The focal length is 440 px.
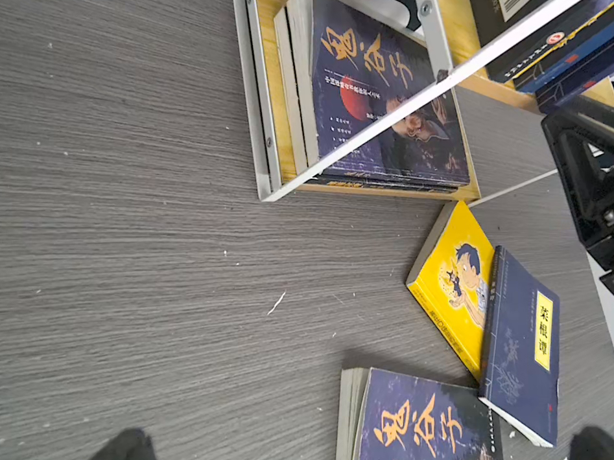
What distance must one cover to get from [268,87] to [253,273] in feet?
0.472

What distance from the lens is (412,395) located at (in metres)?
0.388

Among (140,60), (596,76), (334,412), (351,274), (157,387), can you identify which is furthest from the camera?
(351,274)

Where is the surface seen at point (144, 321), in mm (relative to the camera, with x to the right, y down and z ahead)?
(-103, 55, 301)

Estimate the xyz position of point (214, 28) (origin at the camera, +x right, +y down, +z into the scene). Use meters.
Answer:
(-0.080, -0.170, 0.394)

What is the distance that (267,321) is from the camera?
1.156 feet

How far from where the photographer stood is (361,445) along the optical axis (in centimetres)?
34.1

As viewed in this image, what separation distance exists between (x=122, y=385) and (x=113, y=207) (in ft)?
0.349

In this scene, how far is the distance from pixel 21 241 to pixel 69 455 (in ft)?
0.380

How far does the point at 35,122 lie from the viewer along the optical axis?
0.295 meters

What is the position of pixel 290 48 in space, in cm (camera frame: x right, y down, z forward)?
(-1.1, -14.4, 36.4)

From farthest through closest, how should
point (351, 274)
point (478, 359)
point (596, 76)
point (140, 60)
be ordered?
point (478, 359)
point (351, 274)
point (140, 60)
point (596, 76)

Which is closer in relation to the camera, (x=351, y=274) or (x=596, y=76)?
(x=596, y=76)

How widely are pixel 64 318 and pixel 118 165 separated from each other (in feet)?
0.326

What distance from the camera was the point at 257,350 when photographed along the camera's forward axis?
0.341 m

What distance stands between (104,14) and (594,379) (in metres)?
0.771

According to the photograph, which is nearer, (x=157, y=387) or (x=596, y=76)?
(x=596, y=76)

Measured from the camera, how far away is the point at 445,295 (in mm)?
465

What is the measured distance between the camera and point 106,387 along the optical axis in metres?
0.280

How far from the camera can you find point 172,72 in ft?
1.176

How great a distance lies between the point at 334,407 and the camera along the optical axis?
369 millimetres

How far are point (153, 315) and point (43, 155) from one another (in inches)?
4.59
